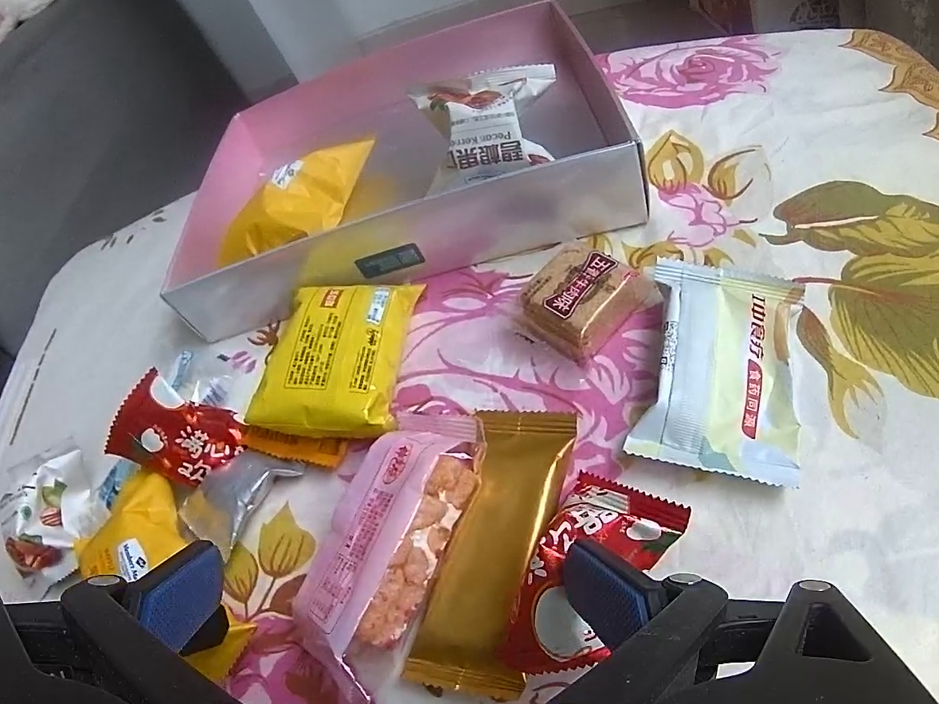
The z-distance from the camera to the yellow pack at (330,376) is 9.4 in.
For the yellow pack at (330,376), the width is 2.1 in.
